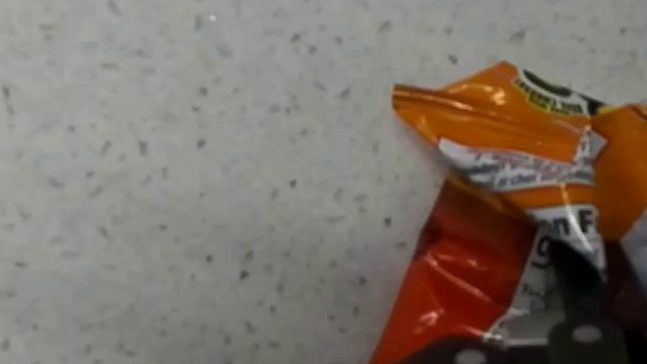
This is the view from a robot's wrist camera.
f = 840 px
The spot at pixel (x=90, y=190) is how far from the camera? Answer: About 19.5 cm
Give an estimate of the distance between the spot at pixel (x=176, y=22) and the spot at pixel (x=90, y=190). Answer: About 4.2 cm
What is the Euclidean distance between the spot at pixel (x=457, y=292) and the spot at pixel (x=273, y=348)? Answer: About 5.4 cm
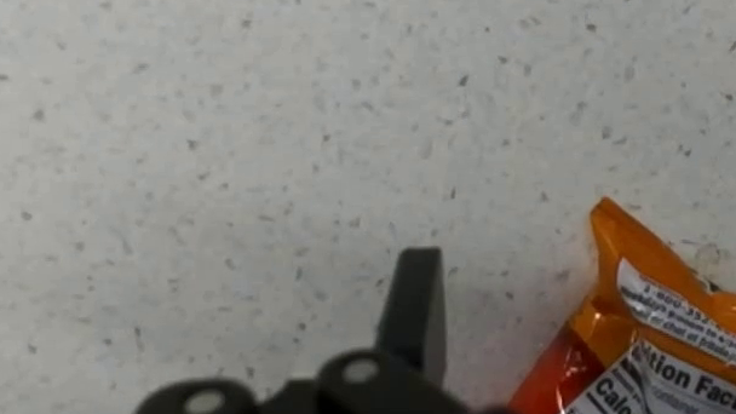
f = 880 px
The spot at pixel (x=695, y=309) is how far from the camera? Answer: About 19.7 cm
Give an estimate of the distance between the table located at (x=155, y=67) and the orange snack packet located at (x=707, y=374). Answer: About 14.9 cm
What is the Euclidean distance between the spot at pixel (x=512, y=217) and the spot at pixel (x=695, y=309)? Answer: About 5.3 cm
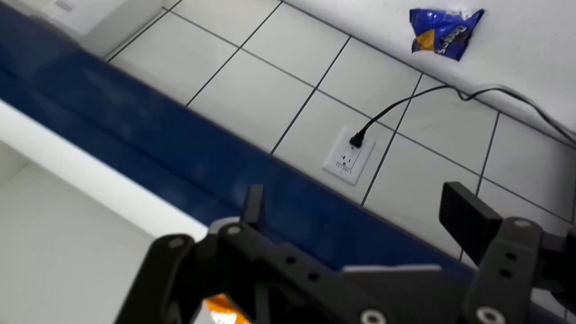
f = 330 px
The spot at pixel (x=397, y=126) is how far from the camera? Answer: About 71.4 cm
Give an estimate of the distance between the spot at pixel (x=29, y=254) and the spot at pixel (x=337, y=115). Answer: About 58.0 cm
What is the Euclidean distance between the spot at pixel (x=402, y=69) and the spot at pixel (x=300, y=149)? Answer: About 35.4 cm
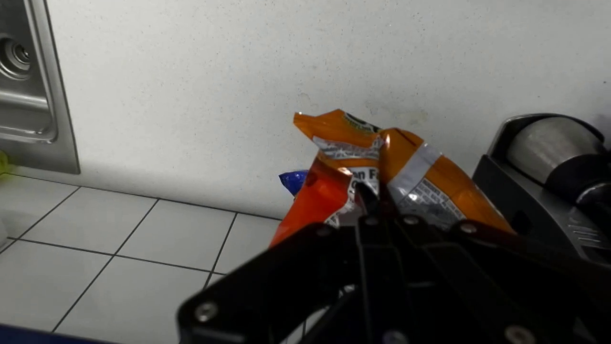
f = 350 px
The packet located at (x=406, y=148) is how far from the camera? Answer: About 16.9 cm
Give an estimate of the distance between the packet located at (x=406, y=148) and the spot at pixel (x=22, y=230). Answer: About 86.0 cm
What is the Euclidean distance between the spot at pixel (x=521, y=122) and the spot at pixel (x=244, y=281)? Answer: About 77.7 cm
